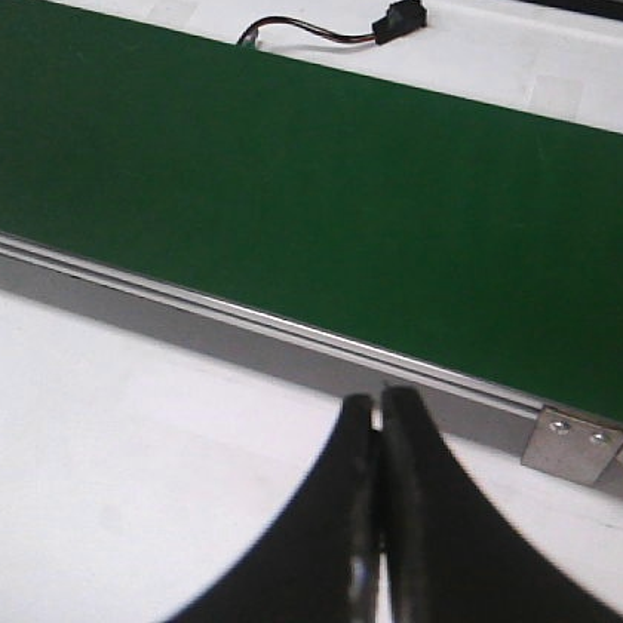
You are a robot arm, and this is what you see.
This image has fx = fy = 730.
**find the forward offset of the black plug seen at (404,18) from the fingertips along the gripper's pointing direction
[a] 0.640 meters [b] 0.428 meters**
[b]

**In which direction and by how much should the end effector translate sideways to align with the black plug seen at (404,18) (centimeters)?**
Right by 1.4 centimeters.

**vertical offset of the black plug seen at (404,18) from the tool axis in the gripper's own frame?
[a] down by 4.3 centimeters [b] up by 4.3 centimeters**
[b]

